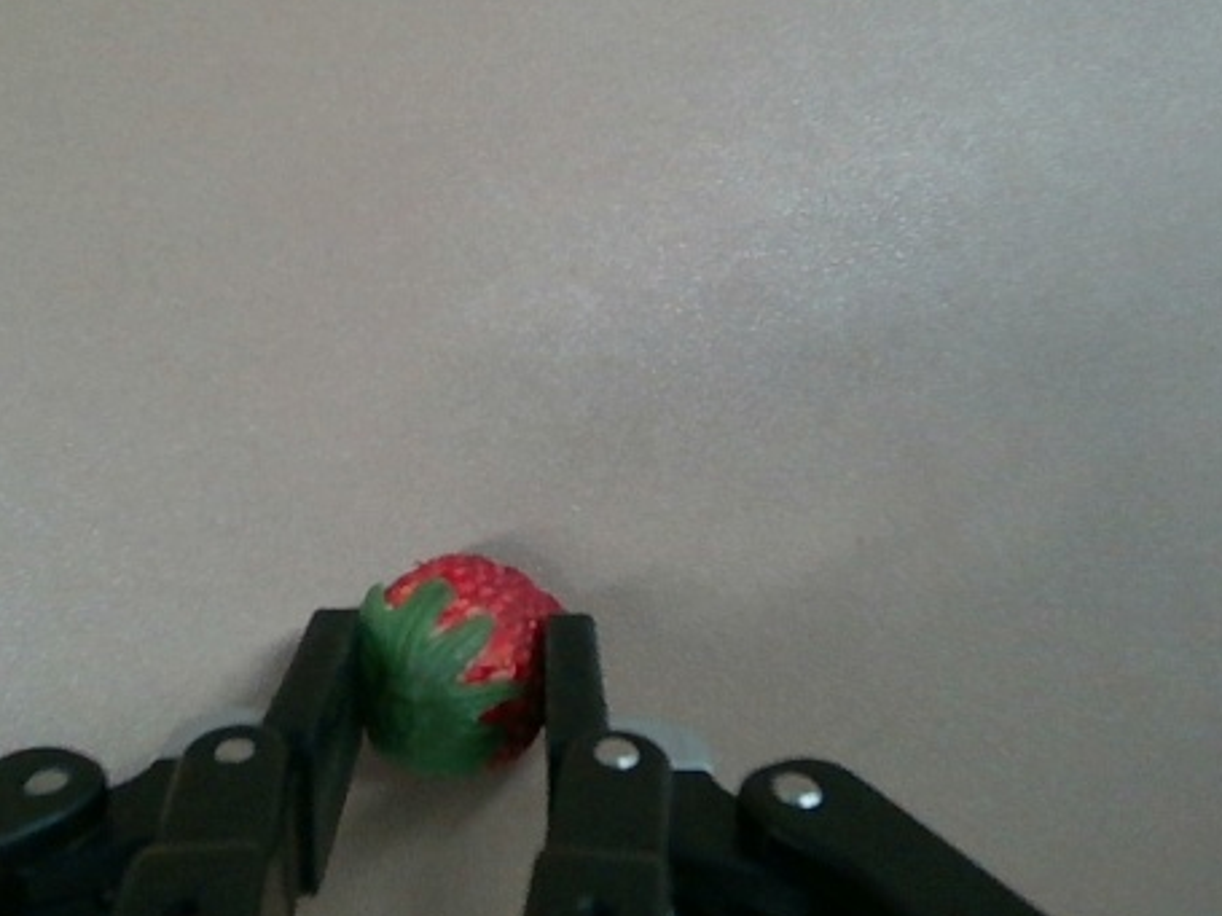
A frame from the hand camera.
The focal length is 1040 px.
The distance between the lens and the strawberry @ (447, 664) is 14.4 centimetres.
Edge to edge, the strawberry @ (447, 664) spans 2.7 centimetres.
